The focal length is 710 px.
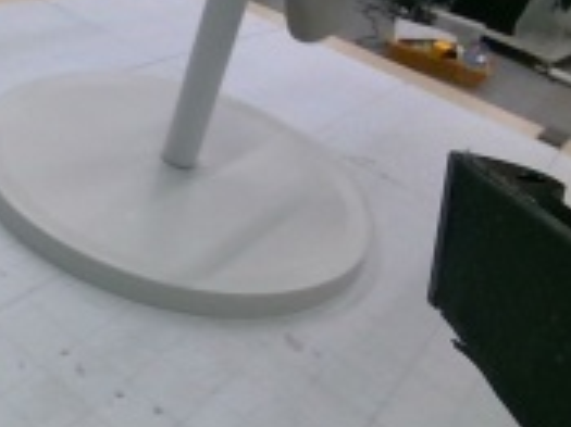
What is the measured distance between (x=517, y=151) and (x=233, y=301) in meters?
0.349

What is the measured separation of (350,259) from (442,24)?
3.288 m

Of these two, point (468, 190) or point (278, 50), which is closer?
point (468, 190)

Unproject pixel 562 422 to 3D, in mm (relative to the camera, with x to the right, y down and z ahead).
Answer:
(28, 22, 86)

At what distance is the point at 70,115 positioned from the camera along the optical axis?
0.373m

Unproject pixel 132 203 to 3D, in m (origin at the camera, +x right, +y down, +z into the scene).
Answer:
(-0.071, -0.004, 0.324)

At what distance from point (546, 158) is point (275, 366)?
366mm

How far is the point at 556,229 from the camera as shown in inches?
3.42

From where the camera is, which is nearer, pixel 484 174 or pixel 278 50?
pixel 484 174

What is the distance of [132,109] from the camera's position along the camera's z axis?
40.6cm

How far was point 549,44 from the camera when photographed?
3.981 meters

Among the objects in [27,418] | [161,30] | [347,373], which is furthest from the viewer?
[161,30]

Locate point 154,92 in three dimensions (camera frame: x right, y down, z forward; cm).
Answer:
(-8.1, -7.5, 43.3)

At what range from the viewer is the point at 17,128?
0.344 m

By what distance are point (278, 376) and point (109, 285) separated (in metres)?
0.075

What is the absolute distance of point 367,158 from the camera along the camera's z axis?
0.480 m

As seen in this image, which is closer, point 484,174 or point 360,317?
point 484,174

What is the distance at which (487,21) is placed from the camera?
12.365ft

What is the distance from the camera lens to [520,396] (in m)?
0.093

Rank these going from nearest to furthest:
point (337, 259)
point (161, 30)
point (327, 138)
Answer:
point (337, 259) → point (327, 138) → point (161, 30)

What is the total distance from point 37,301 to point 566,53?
4.049 metres

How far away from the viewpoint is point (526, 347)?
0.091 m

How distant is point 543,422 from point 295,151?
1.130 feet
